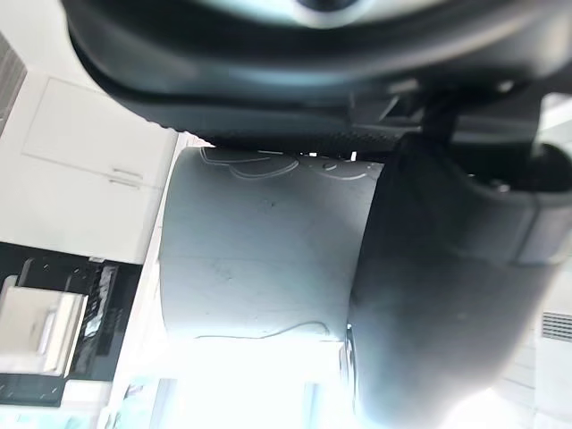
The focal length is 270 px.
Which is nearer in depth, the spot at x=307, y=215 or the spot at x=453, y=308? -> The spot at x=453, y=308.
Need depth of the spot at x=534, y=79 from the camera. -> Around 1.7 in.
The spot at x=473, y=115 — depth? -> Around 1.7 in.
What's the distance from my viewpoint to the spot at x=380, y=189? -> Around 2.4 in.
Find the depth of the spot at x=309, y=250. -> Around 2.9 in.
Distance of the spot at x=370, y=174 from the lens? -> Around 3.2 in.
